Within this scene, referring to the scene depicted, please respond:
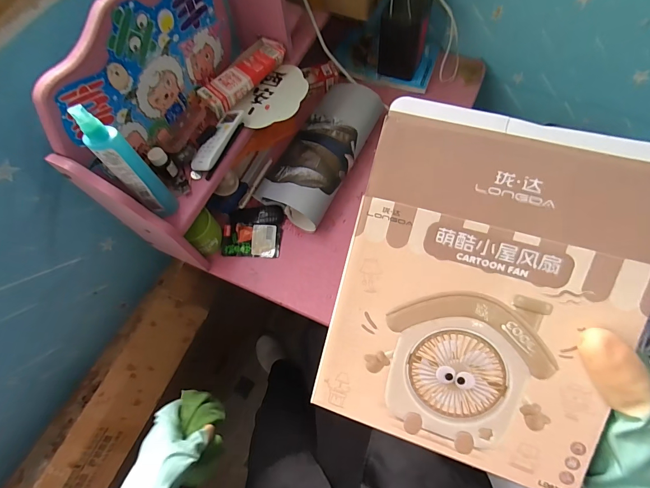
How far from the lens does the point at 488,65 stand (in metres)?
0.883

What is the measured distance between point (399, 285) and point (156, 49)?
51.1 cm

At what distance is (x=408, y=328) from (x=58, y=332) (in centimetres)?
70.5

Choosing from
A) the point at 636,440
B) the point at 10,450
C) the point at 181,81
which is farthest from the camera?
the point at 10,450

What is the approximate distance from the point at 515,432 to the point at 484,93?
0.936m

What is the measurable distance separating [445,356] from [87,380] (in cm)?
74.4

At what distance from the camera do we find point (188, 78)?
588mm

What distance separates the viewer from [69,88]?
0.417 m

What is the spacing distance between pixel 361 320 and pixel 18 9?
1.735 feet

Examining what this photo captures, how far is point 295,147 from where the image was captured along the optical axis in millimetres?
710

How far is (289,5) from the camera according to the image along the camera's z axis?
0.690 m

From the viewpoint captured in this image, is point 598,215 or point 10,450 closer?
point 598,215

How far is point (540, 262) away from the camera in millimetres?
223

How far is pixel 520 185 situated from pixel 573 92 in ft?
2.729

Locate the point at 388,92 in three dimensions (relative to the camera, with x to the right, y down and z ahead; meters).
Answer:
(0.150, -0.360, 0.818)

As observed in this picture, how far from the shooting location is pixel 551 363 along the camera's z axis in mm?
227

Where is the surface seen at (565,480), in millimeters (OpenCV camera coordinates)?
(162, 159, 231)

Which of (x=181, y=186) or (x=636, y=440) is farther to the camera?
(x=181, y=186)

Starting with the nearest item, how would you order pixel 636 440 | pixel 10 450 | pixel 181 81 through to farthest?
pixel 636 440
pixel 181 81
pixel 10 450

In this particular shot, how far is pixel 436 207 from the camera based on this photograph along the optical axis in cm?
23.4

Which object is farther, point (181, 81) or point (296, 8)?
point (296, 8)

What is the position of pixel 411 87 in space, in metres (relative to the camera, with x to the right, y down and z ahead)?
(0.206, -0.373, 0.817)

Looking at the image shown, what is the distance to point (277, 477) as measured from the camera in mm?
515
